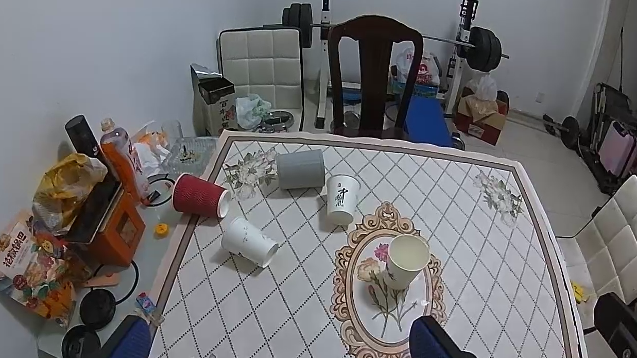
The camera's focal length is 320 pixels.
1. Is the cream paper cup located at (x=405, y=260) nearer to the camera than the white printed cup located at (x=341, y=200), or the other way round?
The cream paper cup is nearer.
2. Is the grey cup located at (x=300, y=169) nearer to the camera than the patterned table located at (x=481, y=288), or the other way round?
The patterned table is nearer.
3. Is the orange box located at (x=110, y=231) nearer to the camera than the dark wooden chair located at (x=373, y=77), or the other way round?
The orange box is nearer.
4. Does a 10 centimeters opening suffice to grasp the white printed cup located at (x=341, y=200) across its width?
Yes
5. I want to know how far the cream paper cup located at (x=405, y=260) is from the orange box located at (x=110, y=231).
The distance is about 54.2 centimeters.
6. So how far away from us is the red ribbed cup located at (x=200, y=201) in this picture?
Looks like 64.8 centimeters.
